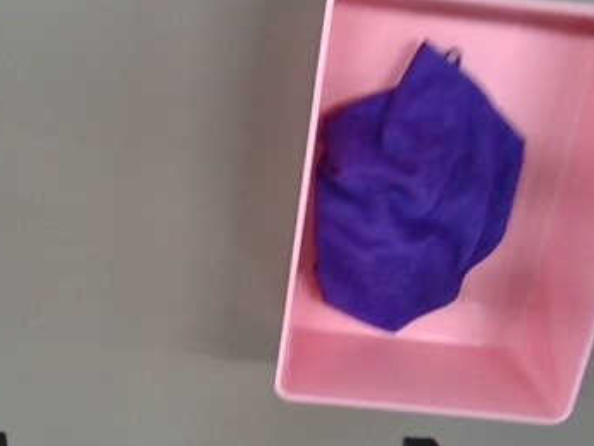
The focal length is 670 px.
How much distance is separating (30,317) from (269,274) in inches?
8.98

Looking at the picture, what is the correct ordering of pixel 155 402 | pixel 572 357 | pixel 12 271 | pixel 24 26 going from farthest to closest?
pixel 155 402, pixel 12 271, pixel 572 357, pixel 24 26

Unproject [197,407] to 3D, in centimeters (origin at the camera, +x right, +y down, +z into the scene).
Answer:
(-9.9, 18.1, 65.3)

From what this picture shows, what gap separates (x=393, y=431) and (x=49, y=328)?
13.82 inches

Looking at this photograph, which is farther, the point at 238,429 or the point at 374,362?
the point at 238,429

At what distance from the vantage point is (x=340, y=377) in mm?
566

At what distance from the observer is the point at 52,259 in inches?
23.21

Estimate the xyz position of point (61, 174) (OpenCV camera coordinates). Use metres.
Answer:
(-0.204, -0.042, 0.562)

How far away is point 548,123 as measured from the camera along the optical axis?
57.1cm

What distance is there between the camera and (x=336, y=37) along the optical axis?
0.535 m

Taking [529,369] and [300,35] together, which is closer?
[300,35]

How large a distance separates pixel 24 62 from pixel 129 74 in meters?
0.086

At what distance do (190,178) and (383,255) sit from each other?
179mm

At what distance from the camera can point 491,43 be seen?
1.786ft

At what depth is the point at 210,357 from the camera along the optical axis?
2.080 feet

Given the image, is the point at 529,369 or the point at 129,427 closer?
the point at 529,369

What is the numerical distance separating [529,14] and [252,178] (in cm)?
25.8

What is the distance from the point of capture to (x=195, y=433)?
66.4cm

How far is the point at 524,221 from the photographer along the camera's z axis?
0.602 metres

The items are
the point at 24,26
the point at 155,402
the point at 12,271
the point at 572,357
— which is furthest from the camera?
the point at 155,402

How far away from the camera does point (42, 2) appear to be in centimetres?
51.2

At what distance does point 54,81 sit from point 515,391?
1.544 feet

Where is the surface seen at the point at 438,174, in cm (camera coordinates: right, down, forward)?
(11.6, -4.0, 55.8)
